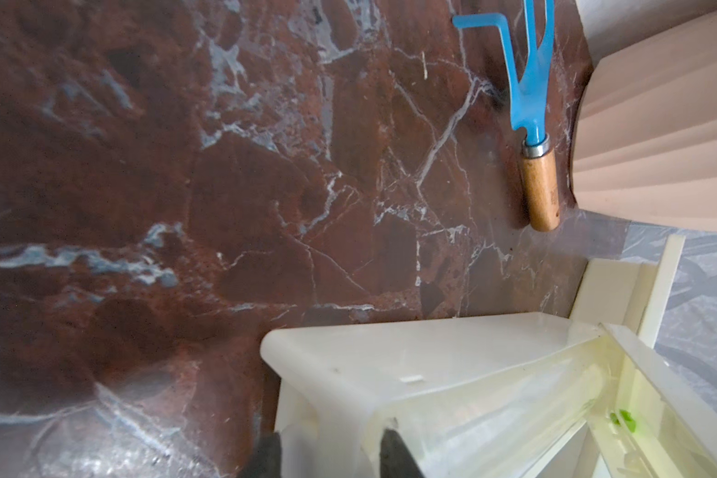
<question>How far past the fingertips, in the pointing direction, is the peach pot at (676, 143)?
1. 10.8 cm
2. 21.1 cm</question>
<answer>2</answer>
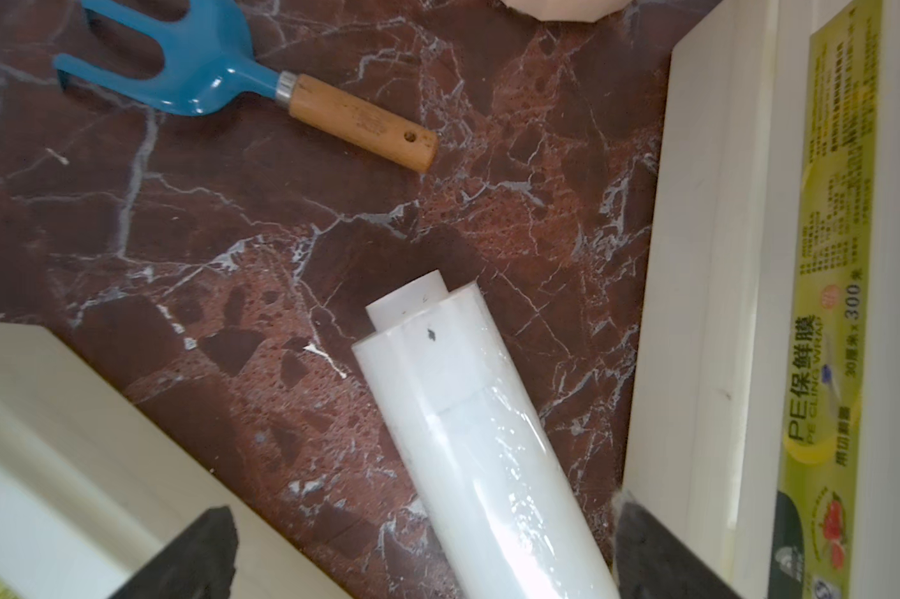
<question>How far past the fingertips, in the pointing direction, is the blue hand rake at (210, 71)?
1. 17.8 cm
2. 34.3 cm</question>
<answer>1</answer>
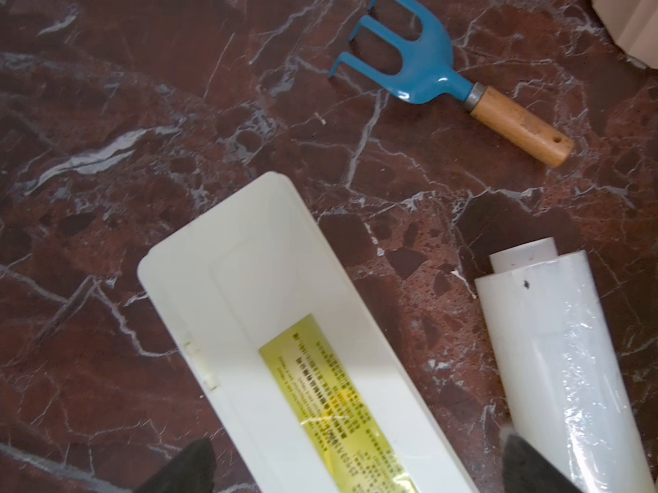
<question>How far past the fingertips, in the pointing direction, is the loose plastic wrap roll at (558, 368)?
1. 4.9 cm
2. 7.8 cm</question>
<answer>2</answer>
